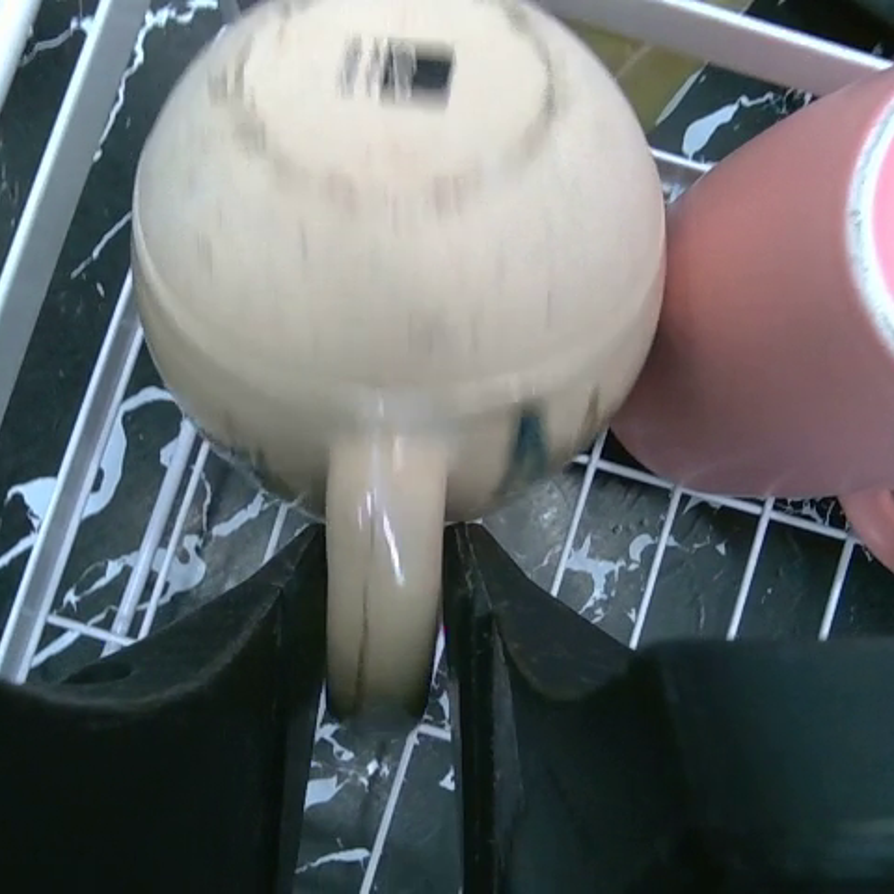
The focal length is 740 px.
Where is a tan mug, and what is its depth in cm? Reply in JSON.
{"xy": [401, 205], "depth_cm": 9.9}
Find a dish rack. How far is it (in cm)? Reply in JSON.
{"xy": [736, 41], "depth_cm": 14.8}
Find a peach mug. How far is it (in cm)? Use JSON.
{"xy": [840, 345], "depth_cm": 11.4}
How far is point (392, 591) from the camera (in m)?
0.11
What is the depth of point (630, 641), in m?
0.25
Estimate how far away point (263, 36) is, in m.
0.11
